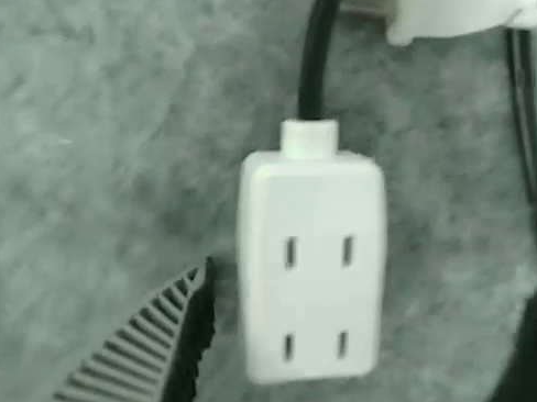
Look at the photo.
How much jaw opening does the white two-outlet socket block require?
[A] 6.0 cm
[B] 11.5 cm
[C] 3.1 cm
[C]
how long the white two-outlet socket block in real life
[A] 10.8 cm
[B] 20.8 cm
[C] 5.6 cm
[C]
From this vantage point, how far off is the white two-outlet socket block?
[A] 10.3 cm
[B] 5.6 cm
[A]
